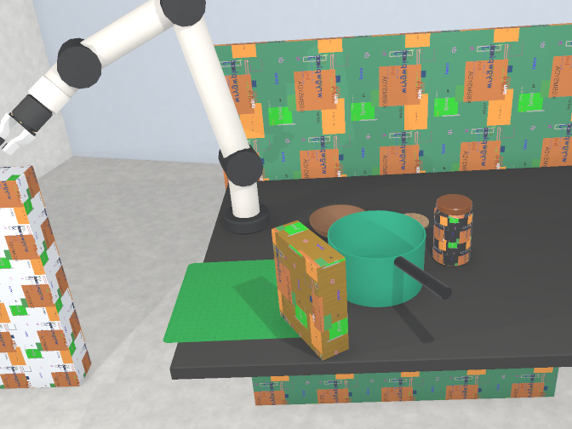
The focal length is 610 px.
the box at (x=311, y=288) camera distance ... 3 ft.
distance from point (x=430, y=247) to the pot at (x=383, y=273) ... 1 ft.
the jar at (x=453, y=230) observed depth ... 4 ft.
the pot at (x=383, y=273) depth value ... 4 ft.
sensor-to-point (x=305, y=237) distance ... 4 ft.
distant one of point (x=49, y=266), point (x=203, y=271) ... Point (x=49, y=266).
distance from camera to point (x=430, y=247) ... 5 ft.
